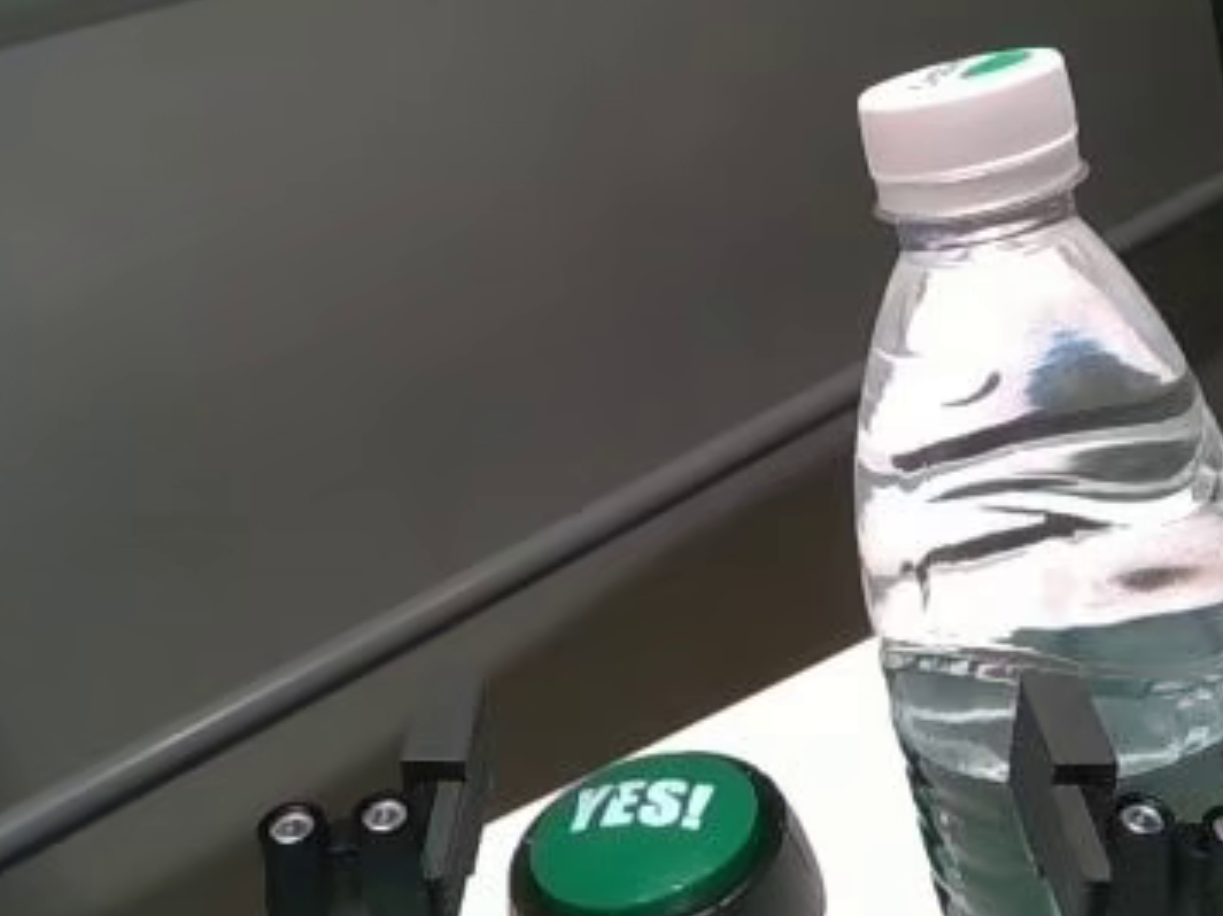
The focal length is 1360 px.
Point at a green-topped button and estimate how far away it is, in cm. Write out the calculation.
Location: (649, 845)
Opposite edges: (535, 886), (764, 800)
Size in the image = √((764 − 535)² + (886 − 800)²) = 245 px
Actual size ≈ 6.3 cm
Depth = focal length × actual size ÷ size in the image = 1360 × 6.3 ÷ 245 = 35.0 cm
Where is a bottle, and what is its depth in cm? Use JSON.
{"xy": [1049, 518], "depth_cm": 21.1}
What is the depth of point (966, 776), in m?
0.22
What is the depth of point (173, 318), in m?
0.77
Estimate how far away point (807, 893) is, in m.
0.35
